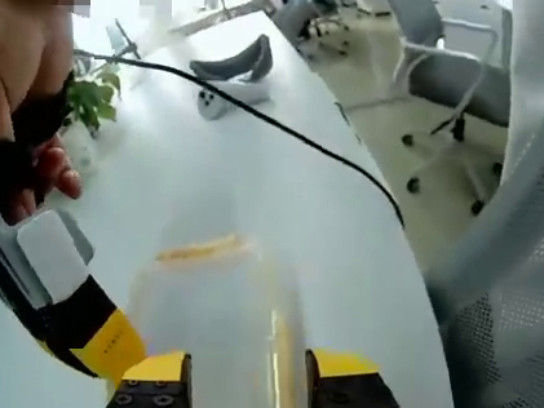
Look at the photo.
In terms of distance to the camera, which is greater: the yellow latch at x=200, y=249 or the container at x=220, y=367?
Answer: yellow latch
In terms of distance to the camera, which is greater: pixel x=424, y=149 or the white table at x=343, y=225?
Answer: pixel x=424, y=149
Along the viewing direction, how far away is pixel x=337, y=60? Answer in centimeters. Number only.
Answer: 229.3
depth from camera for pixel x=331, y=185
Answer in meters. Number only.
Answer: 0.286
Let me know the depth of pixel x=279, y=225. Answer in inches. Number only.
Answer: 10.5
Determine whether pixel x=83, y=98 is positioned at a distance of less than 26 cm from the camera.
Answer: no
